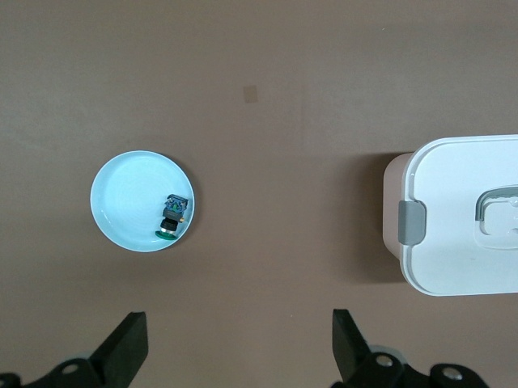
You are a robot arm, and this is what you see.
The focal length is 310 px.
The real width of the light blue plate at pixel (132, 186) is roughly 18.5 cm.
